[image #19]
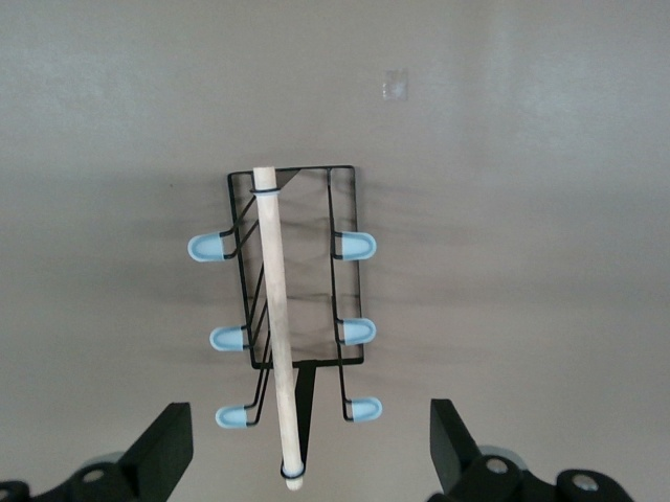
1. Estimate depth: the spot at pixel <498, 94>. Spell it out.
Forty centimetres
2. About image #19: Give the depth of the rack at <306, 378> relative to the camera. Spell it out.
Forty-five centimetres
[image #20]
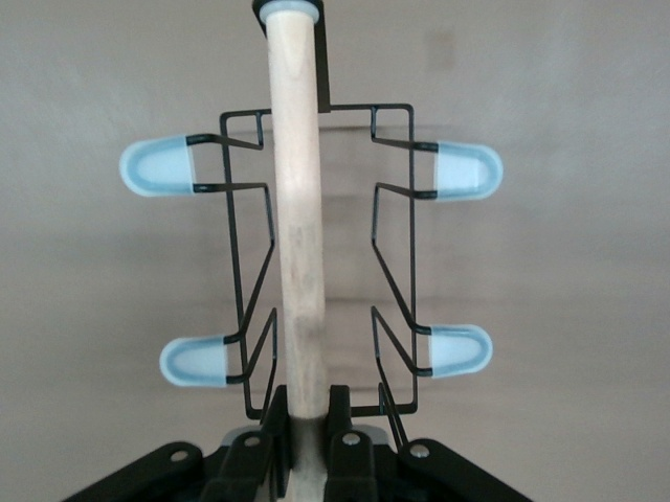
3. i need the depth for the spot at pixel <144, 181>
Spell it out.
Fourteen centimetres
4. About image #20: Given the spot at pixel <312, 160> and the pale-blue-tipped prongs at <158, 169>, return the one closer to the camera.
The spot at pixel <312, 160>
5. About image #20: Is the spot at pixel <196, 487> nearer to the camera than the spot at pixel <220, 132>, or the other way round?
The spot at pixel <196, 487>
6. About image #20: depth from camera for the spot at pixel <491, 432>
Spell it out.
Thirty-seven centimetres
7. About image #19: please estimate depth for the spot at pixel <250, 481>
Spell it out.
Fifty-three centimetres
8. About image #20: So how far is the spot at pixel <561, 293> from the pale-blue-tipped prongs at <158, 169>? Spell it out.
Thirty-four centimetres
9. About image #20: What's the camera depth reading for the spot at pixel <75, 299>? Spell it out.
Thirty-six centimetres
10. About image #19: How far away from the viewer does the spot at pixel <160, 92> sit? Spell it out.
Forty centimetres
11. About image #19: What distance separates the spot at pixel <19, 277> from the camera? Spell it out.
Forty-five centimetres
